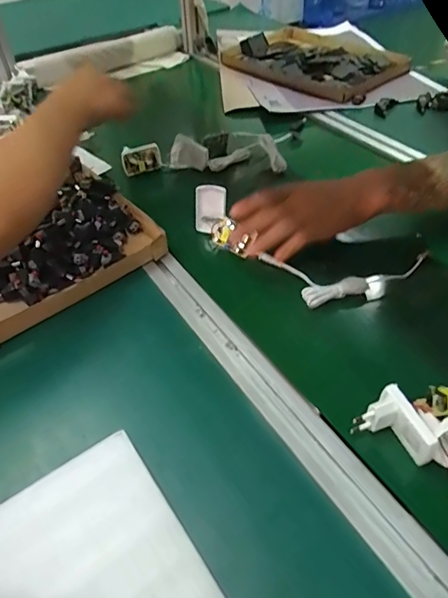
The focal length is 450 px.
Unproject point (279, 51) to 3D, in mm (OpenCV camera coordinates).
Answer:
(136, -605, 1107)

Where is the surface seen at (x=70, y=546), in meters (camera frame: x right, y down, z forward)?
(-0.110, 0.178, 0.325)

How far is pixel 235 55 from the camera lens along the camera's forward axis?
1.06 meters

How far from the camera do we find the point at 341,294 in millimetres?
501

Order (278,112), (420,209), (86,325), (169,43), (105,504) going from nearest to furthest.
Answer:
(105,504)
(86,325)
(420,209)
(278,112)
(169,43)

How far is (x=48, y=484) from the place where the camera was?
14.03 inches

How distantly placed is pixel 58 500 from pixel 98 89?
0.48 m

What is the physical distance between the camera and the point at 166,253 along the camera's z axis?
561mm

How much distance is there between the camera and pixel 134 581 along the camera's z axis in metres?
0.31

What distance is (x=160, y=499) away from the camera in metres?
0.34

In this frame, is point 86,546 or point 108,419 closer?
point 86,546

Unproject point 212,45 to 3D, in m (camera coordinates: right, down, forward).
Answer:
(-0.030, -0.651, 1.162)

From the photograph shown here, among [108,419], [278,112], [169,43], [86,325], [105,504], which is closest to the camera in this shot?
[105,504]

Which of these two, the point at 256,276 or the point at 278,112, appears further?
the point at 278,112

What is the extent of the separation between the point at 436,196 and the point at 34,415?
51.5 centimetres

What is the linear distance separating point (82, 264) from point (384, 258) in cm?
40.7

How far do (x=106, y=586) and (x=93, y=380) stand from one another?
19.8 centimetres

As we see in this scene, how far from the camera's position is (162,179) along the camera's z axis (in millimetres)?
728

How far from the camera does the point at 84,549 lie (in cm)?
32.3

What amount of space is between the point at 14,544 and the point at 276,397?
236 millimetres

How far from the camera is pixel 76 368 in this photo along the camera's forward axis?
1.541 feet

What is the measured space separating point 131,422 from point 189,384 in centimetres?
6.6

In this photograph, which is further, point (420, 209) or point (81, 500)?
point (420, 209)
